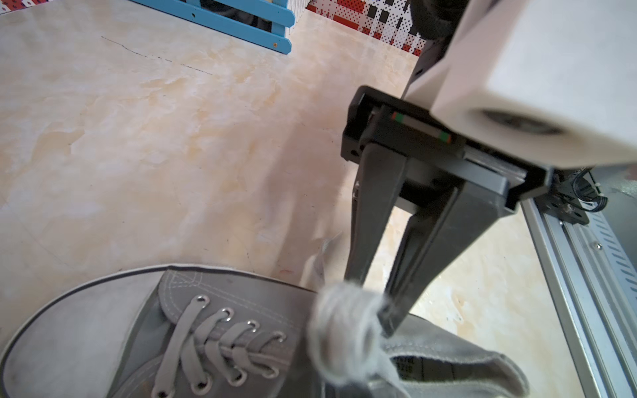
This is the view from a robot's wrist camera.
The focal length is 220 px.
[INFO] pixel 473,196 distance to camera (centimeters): 10.1
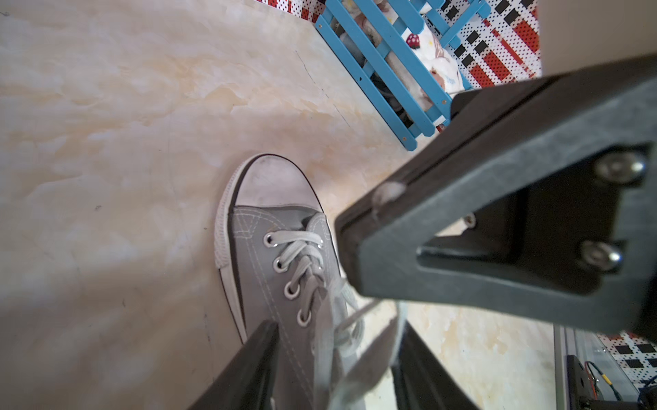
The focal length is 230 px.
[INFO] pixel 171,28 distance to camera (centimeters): 23.8
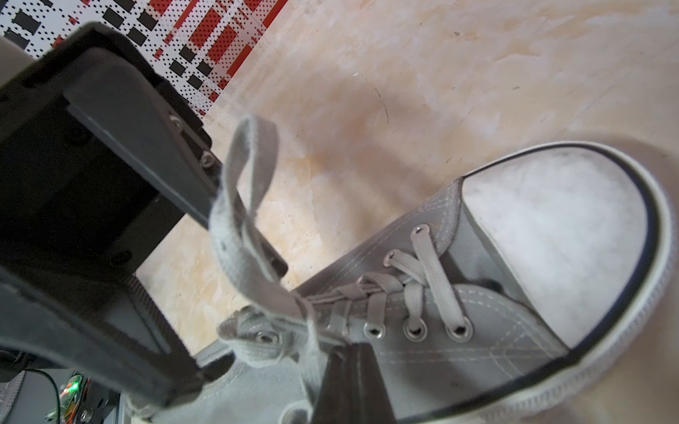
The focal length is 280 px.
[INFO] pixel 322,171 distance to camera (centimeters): 25.0
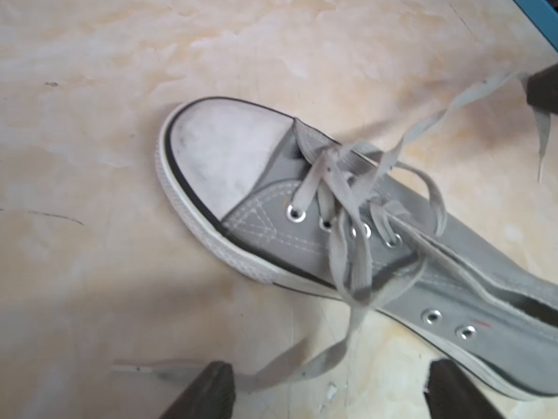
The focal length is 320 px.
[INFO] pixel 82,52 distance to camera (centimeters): 21.3
